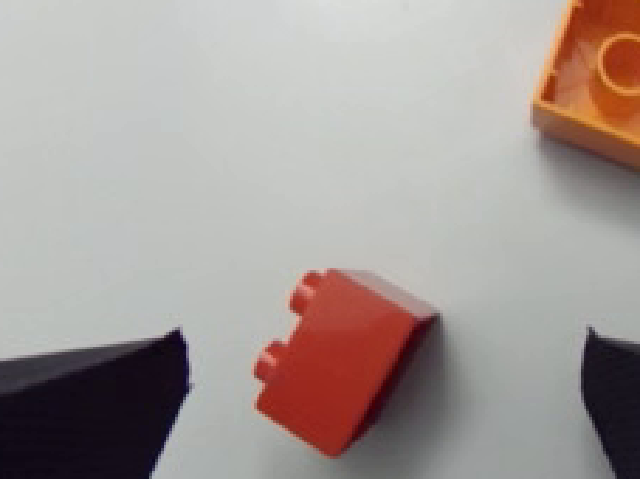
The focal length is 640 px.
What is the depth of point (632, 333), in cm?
13.2
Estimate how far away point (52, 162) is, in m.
0.171
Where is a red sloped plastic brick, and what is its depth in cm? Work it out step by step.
Location: (348, 362)
Opposite edges: (292, 327), (388, 387)
Apparent span = sqrt((388 - 292)^2 + (387 - 327)^2) = 113 px
True span ≈ 2.1 cm
Depth = focal length * true span / apparent span = 640 * 2.1 / 113 = 11.9 cm
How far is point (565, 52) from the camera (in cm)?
12.9
